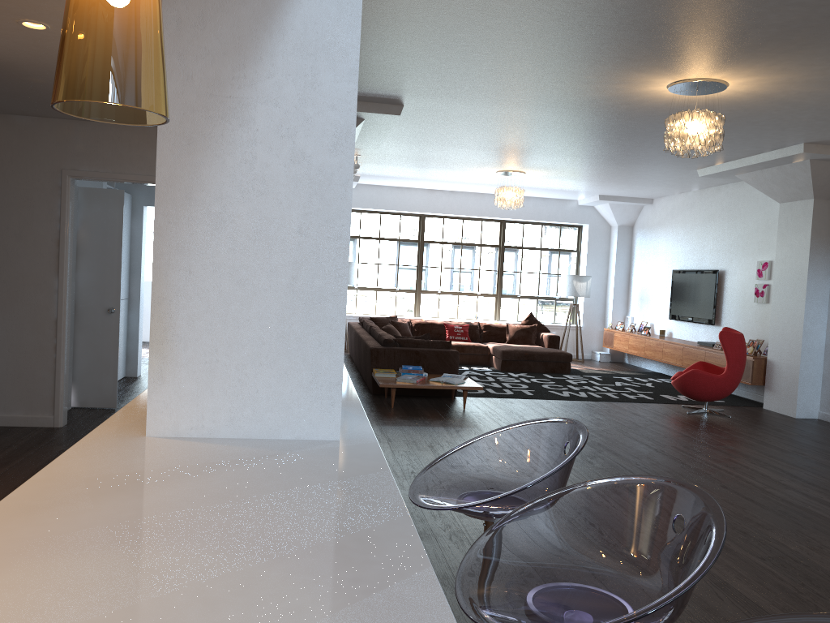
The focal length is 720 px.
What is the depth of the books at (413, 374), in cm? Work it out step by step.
Edges: (399, 373), (427, 374)
Actual span ≈ 32.7 cm
Apparent span = √((427 - 399)² + (374 - 373)²) = 28 px
Depth = focal length × actual span / apparent span = 720 × 32.7 / 28 = 840.9 cm
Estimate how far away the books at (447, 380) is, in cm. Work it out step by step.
Edges: (429, 380), (465, 380)
Actual span ≈ 39.1 cm
Apparent span = 465 - 429 = 36 px
Depth = focal length × actual span / apparent span = 720 × 39.1 / 36 = 782.0 cm
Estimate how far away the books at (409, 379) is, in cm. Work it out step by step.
Edges: (396, 378), (425, 380)
Actual span ≈ 31.1 cm
Apparent span = √((425 - 396)² + (380 - 378)²) = 29 px
Depth = focal length × actual span / apparent span = 720 × 31.1 / 29 = 772.1 cm
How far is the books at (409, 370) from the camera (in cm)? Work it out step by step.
Edges: (399, 369), (423, 370)
Actual span ≈ 28.2 cm
Apparent span = √((423 - 399)² + (370 - 369)²) = 24 px
Depth = focal length × actual span / apparent span = 720 × 28.2 / 24 = 846.0 cm
